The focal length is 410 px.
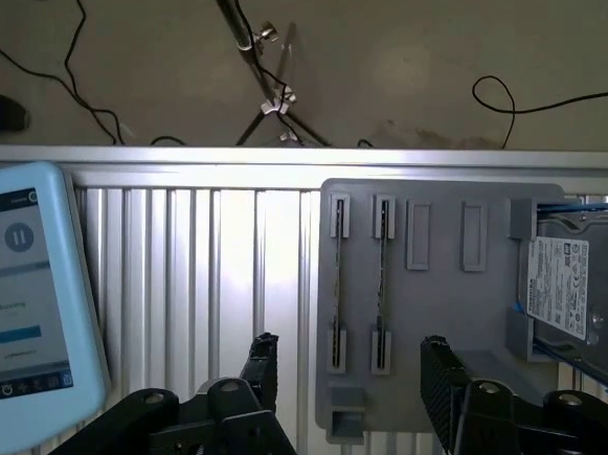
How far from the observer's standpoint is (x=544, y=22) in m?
1.184

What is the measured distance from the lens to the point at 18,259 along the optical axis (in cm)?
33.4

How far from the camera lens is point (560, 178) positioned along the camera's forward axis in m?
0.350

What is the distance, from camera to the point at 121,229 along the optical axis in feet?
1.207

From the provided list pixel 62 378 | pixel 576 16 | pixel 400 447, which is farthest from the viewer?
pixel 576 16

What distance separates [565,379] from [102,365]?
39.3 cm

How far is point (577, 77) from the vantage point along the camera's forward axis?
1.177 metres

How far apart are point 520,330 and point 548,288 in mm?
49

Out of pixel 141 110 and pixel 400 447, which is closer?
pixel 400 447

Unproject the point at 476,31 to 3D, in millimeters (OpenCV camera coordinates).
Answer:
(512, -580, 1195)

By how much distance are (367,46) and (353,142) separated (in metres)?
0.291

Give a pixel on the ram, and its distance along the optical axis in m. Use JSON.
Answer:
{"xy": [338, 283], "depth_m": 0.341}

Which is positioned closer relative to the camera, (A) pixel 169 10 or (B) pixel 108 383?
(B) pixel 108 383

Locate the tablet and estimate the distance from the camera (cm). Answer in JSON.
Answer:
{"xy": [26, 303], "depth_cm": 33.4}

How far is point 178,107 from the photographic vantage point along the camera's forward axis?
4.038 ft

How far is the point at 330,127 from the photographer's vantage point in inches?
47.37

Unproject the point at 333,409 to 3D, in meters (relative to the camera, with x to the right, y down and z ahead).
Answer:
(0.023, 0.140, 0.317)

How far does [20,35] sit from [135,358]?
133.8 centimetres

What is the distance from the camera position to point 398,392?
35.0cm
